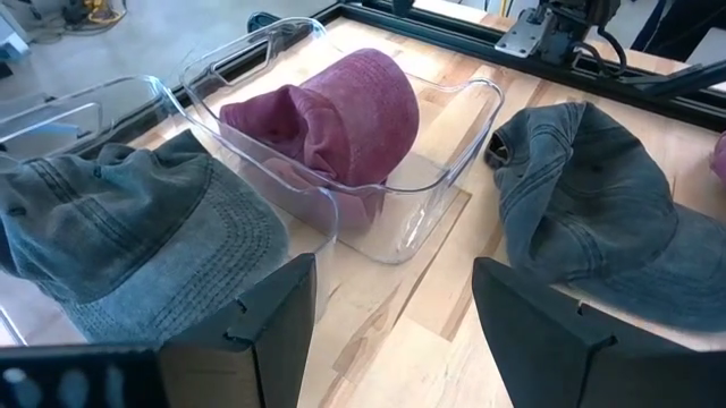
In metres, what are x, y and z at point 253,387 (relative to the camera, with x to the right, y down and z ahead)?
(-0.018, 0.029, 0.059)

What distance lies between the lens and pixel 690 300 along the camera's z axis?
0.932 feet

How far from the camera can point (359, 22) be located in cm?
62.9

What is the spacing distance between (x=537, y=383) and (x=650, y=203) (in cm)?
30.5

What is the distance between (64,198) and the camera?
0.23 meters

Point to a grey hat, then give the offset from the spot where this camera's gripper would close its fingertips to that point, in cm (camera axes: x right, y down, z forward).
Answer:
[125,238], offset (-16.1, 0.1, 11.8)

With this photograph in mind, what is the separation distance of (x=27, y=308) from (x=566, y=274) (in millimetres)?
423

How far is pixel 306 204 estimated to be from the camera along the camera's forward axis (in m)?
0.33

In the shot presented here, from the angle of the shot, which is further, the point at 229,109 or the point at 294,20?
the point at 294,20

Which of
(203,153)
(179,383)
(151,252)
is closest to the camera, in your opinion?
(179,383)

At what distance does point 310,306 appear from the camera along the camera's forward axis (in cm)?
9.4

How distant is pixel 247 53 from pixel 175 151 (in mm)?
315

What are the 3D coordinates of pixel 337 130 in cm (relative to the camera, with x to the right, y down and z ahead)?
(-2.2, -5.8, 27.7)

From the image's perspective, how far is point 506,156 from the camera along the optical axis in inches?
15.52

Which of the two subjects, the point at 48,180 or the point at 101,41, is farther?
the point at 101,41

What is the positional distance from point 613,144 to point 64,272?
44.9 centimetres

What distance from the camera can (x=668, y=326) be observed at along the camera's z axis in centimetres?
29.1

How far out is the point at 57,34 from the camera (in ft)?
7.62
